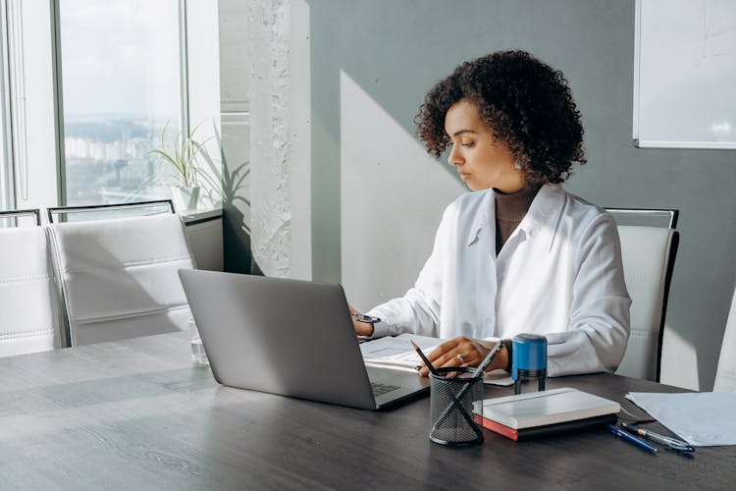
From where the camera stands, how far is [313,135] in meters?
4.67

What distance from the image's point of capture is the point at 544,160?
80.0 inches

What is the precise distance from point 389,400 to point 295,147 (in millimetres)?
3384

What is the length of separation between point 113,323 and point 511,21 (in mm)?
2212

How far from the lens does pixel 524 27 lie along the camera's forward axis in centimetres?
364

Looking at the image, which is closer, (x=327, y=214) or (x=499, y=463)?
(x=499, y=463)

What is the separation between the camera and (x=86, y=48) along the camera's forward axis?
4828 millimetres

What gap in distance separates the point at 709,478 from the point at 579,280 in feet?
2.59

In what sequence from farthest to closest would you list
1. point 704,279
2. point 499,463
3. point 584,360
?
point 704,279, point 584,360, point 499,463

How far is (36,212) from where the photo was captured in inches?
108

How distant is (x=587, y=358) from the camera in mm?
1729

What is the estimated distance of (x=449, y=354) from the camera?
159 cm

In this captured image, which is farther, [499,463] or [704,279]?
[704,279]

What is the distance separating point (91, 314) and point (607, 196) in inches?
81.0

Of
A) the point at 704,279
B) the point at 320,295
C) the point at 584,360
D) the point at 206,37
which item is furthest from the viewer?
the point at 206,37

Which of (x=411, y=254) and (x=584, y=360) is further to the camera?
(x=411, y=254)

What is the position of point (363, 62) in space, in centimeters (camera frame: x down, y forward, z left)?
(-95, 437, 2)

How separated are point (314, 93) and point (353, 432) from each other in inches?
136

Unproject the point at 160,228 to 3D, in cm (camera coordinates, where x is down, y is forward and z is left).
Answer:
(-5, 262, 64)

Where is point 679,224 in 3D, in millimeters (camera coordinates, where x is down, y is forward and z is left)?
(-79, 3174, -1174)

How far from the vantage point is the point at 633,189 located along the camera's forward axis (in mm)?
3307

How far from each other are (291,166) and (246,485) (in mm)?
3730

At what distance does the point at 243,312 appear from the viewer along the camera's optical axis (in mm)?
1594
